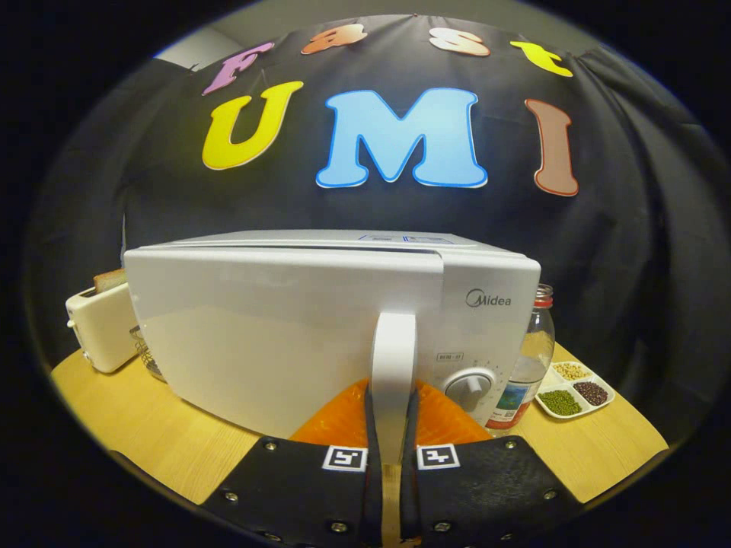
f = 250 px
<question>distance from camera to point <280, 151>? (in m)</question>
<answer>0.498 m</answer>
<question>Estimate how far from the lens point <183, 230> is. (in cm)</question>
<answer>57.3 cm</answer>
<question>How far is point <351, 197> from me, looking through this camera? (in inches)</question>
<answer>19.2 in</answer>
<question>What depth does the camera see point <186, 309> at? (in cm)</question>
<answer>15.8 cm</answer>
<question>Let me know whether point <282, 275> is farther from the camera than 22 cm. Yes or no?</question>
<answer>no</answer>
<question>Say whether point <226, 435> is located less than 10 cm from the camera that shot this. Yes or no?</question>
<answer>no</answer>
